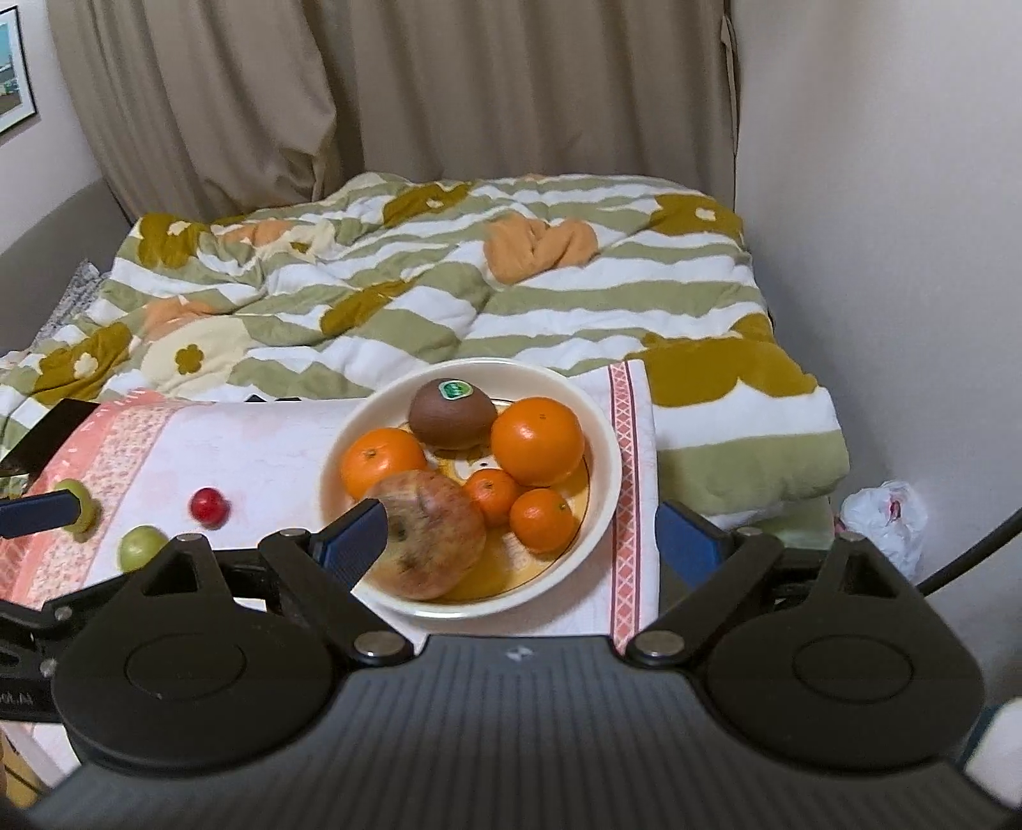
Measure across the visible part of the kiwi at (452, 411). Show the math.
True size: about 5.0 cm
Edges: (445, 450), (459, 380)
Apparent size = sqrt((459 - 445)^2 + (450 - 380)^2) = 71 px
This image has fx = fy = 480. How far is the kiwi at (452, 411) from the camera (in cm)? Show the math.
Depth = focal length * true size / apparent size = 480 * 5.0 / 71 = 33.8 cm
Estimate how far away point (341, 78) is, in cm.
108.5
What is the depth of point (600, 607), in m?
0.252
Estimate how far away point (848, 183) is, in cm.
58.9
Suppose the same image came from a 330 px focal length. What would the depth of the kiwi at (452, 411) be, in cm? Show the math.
Depth = focal length * true size / apparent size = 330 * 5.0 / 71 = 23.2 cm
